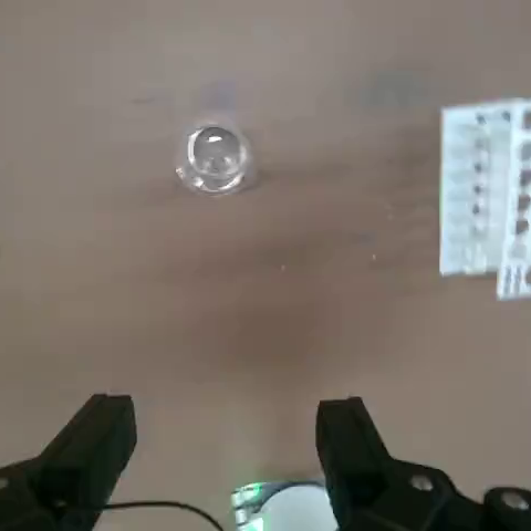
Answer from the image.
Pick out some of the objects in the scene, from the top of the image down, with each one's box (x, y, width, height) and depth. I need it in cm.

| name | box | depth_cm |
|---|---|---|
| clear glass cup | [176, 119, 78, 76] | 53.5 |
| white round device | [259, 486, 78, 45] | 69.3 |

